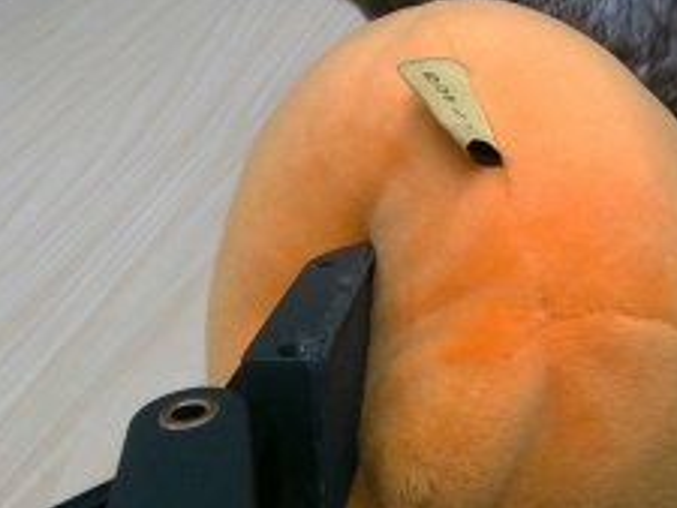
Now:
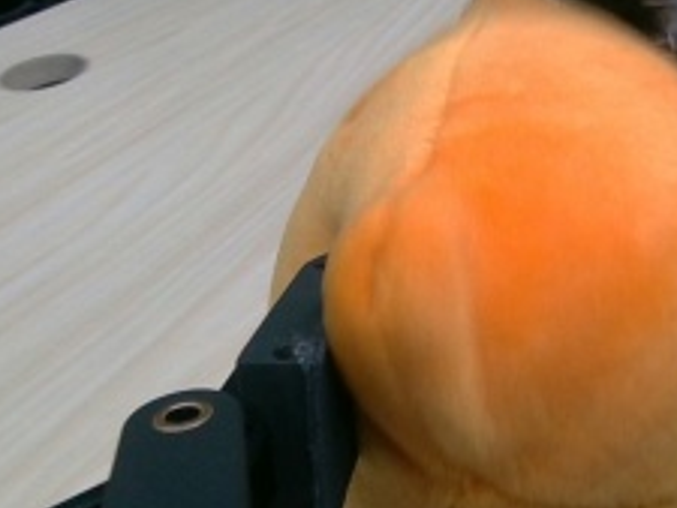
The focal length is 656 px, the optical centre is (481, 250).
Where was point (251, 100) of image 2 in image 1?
[147, 75]
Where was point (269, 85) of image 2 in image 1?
[164, 57]
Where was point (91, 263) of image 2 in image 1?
[3, 265]
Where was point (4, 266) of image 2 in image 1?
out of view
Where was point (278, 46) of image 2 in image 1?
[168, 18]
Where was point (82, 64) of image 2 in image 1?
out of view
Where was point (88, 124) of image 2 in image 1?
out of view
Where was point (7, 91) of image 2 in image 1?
out of view
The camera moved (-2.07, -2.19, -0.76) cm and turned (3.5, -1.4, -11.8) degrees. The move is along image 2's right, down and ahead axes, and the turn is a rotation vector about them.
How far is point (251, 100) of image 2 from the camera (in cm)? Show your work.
Same point in image 1: (147, 75)
Lens distortion: small
Corrected for the turn = (147, 75) rotated by (-3.5, 1.4, 11.8) degrees = (210, 58)
Parallax in y = 58 − 100 = -42 px
Pixels from centre = 58 − 250 = -192 px
Depth = (focal length × move down − pixels from centre × move ahead) ÷ parallax = (656 × (-2.19) − (-192) × (-0.76)) ÷ (-42) = (-1436.64 − 145.92) ÷ (-42) = -1582.56 ÷ (-42) = 37.7 cm
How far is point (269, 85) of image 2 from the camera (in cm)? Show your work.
Same point in image 1: (164, 57)
Lens distortion: small
Corrected for the turn = (164, 57) rotated by (-3.5, 1.4, 11.8) degrees = (230, 44)
Parallax in y = 44 − 85 = -41 px
Pixels from centre = 44 − 250 = -206 px
Depth = (focal length × move down − pixels from centre × move ahead) ÷ parallax = (656 × (-2.19) − (-206) × (-0.76)) ÷ (-41) = (-1436.64 − 156.56) ÷ (-41) = -1593.2 ÷ (-41) = 38.9 cm
